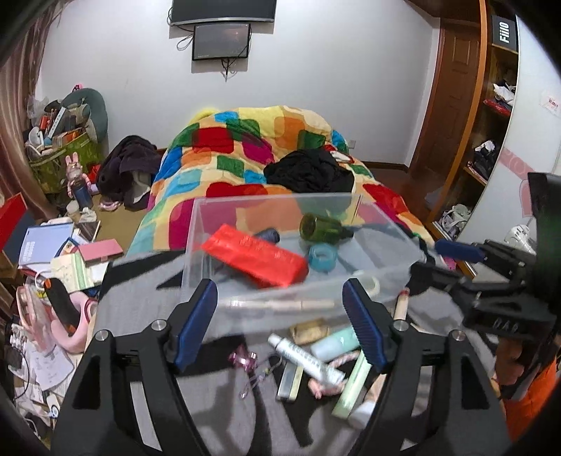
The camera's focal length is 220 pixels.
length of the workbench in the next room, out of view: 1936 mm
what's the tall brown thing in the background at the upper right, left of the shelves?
a wooden door
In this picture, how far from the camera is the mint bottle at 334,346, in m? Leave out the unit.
0.18
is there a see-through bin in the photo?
yes, there is
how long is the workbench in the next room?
1936 mm
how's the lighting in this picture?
it's bright and even, so most things are easy to see.
